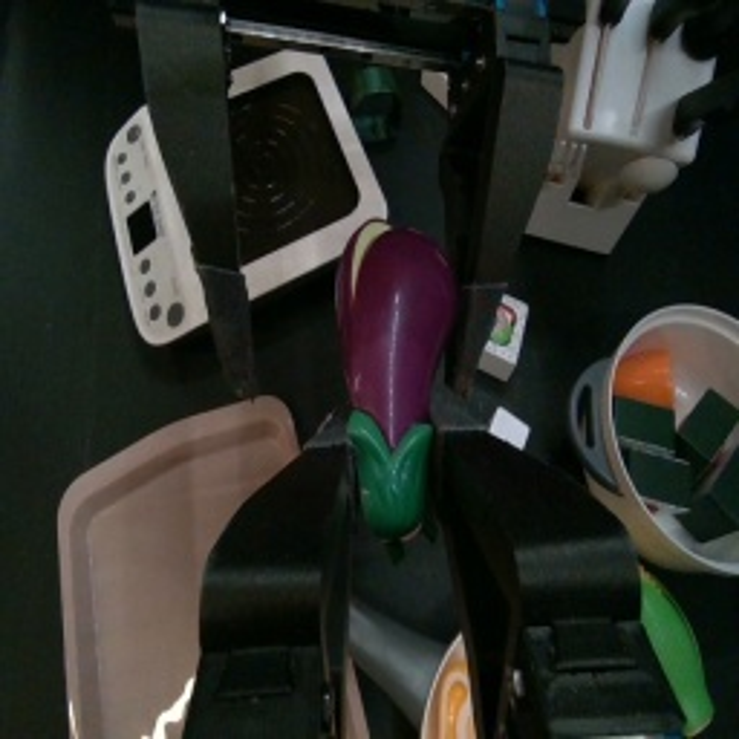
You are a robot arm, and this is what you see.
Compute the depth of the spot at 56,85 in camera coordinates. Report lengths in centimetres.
40.2 cm
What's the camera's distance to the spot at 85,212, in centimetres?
36.0 cm
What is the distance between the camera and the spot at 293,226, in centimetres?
31.3 cm
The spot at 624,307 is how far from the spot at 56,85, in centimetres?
50.0 cm
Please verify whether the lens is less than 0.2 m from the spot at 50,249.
no
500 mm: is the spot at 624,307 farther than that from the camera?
no
